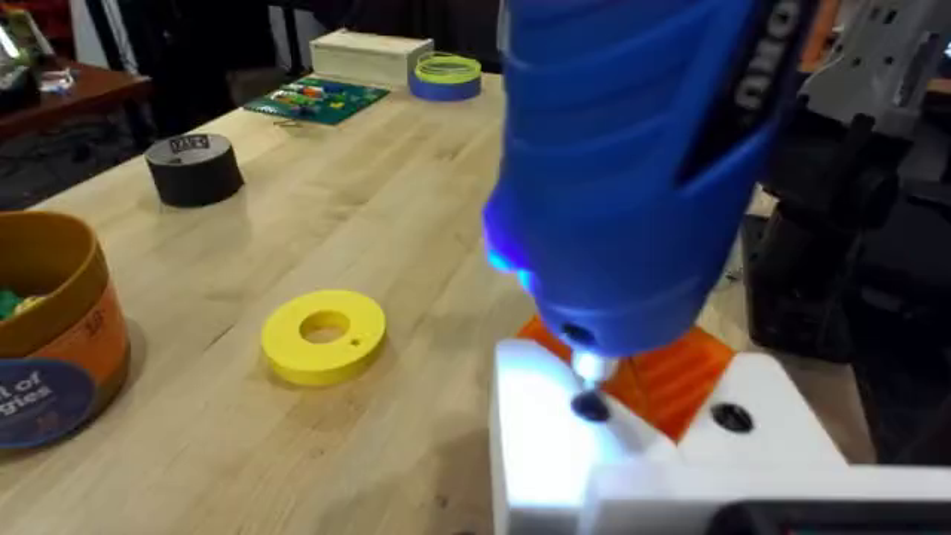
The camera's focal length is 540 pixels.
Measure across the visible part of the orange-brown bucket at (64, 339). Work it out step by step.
True span ≈ 14.4 cm
Edge pixels: (64, 216), (64, 434)
Span in pixels = 434 - 216 = 218 px
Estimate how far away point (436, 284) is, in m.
0.473
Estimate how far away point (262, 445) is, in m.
0.336
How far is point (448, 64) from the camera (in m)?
0.916
